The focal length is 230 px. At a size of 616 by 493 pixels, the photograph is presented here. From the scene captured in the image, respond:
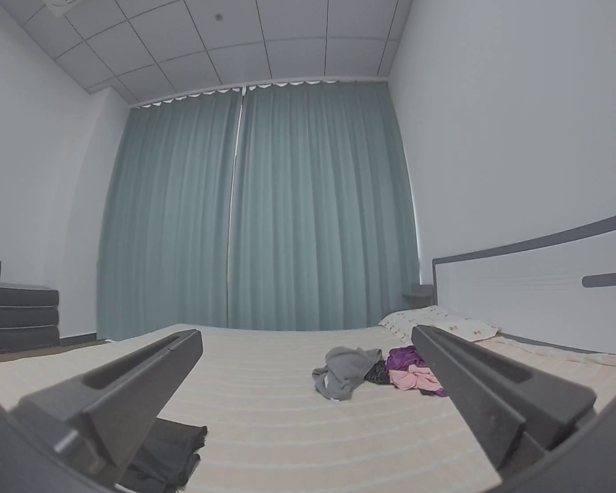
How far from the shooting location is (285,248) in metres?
2.000

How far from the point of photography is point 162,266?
2007mm

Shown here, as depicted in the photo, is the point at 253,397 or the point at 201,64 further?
the point at 201,64

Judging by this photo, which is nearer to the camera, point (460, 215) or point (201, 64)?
point (460, 215)

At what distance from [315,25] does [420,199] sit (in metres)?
1.833

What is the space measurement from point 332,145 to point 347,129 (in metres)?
0.253

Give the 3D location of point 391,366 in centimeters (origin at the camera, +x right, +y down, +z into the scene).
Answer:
(28.7, 41.8, 74.2)

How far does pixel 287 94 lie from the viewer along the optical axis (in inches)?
87.16

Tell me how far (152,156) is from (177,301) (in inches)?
63.85

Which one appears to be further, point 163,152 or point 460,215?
point 163,152

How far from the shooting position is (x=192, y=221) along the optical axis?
2.050 metres

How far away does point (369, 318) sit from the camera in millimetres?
1938

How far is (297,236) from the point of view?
6.588 ft

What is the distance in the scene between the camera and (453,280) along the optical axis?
1368mm

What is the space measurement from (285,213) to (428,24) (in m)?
1.944

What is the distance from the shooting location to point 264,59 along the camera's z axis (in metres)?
1.888

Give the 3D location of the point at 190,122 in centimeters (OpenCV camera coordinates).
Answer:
(-133.6, -137.9, 220.2)

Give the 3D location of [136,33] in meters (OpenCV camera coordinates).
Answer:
(-1.607, -1.927, 1.257)

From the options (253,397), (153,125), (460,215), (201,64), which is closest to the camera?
(253,397)

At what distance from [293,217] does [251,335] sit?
1044mm

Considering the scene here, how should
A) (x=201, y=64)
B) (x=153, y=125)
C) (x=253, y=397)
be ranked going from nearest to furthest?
(x=253, y=397) < (x=201, y=64) < (x=153, y=125)

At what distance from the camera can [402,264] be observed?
1981 mm

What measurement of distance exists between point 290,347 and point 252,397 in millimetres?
587
